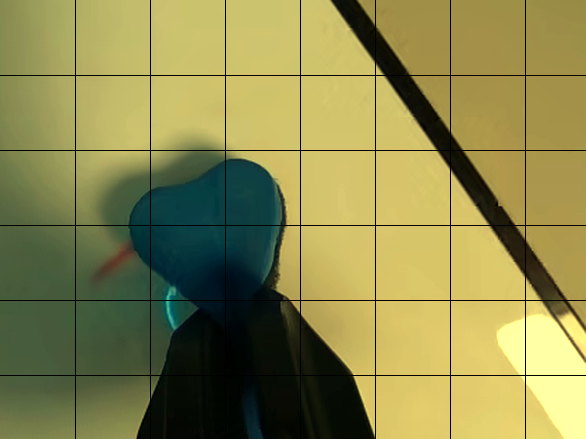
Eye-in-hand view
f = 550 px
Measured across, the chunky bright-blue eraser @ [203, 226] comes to 0.032 meters.
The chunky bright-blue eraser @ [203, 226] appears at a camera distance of 0.128 meters.
